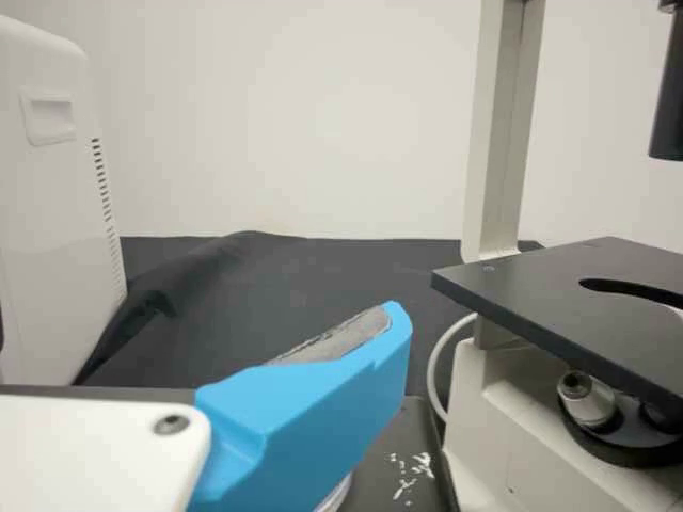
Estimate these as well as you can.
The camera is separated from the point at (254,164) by 1.129 meters.
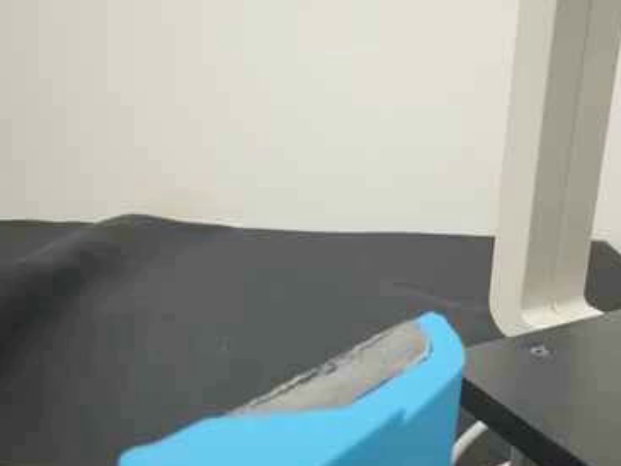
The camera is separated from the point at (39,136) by 1.120 meters.
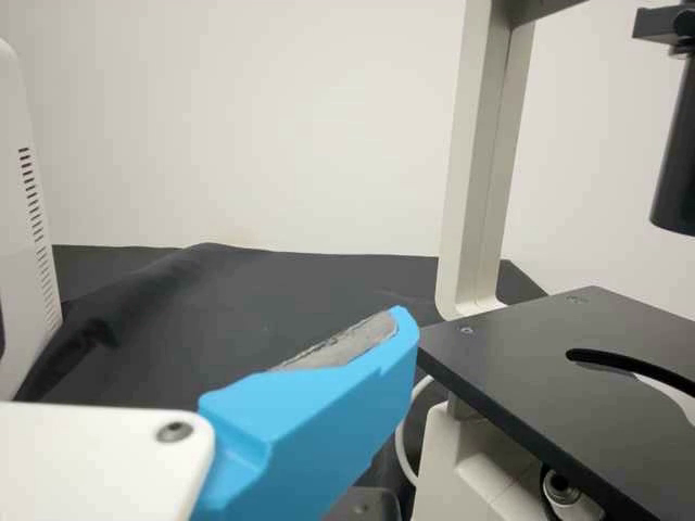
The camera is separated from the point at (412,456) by 0.431 meters.
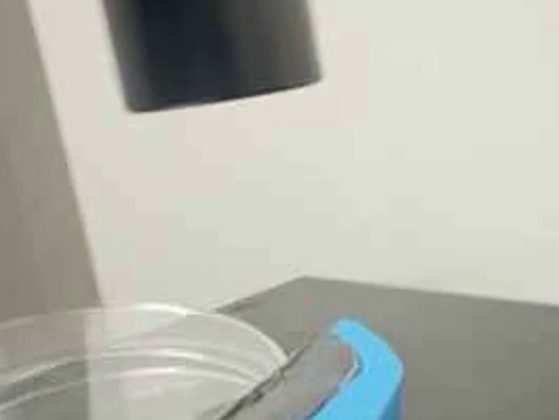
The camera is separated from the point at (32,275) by 0.312 meters.
